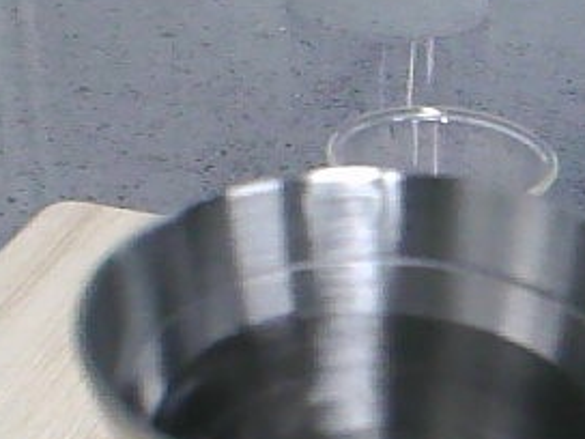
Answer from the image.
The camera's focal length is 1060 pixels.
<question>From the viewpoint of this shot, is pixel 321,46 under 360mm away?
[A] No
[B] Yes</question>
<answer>[A] No</answer>
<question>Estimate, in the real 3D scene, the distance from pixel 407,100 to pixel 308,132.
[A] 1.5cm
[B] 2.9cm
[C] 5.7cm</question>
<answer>[C] 5.7cm</answer>
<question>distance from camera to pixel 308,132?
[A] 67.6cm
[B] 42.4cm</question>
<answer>[B] 42.4cm</answer>
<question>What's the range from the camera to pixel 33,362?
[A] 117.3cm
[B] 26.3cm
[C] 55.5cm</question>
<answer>[B] 26.3cm</answer>
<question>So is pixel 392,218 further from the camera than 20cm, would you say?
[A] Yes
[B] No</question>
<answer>[B] No</answer>
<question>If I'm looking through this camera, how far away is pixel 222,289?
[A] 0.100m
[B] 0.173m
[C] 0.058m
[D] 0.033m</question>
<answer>[A] 0.100m</answer>
